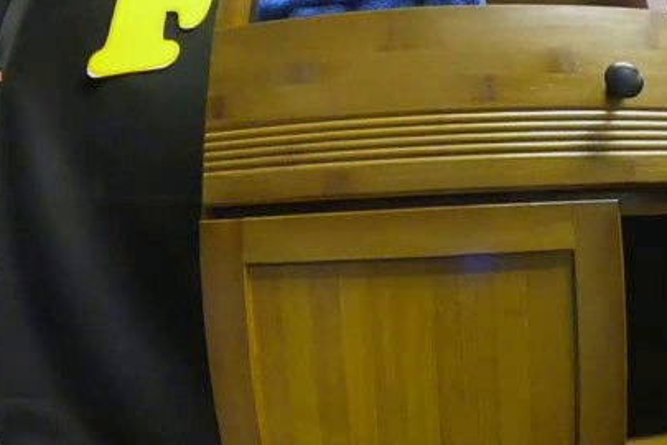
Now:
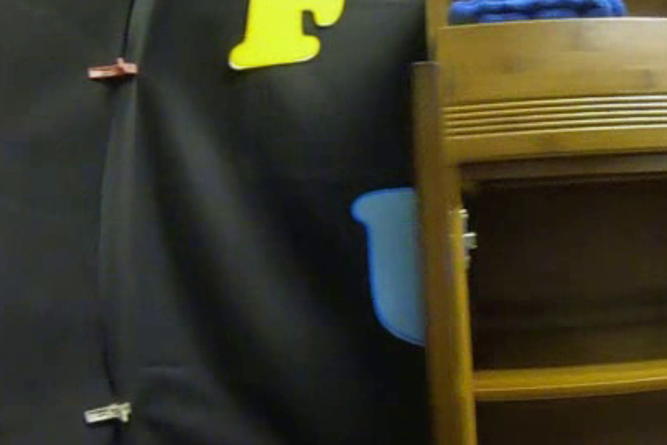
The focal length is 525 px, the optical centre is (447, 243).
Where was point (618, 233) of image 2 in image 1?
hidden
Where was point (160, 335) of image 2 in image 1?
[16, 364]
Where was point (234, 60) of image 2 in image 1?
[92, 67]
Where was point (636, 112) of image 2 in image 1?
[470, 136]
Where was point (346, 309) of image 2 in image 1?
[189, 343]
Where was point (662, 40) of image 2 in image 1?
[519, 34]
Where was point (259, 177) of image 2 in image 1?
[108, 196]
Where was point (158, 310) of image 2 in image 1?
[13, 338]
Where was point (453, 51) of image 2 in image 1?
[230, 56]
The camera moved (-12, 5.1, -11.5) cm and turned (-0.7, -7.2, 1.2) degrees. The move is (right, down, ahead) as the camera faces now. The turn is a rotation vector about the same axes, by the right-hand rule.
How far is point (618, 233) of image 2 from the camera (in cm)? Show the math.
In image 1: hidden, so can't triangulate
Depth: about 80.7 cm
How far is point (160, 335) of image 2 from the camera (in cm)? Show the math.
In image 1: (16, 364)
Lens distortion: too large to triangulate
Depth: about 88.7 cm
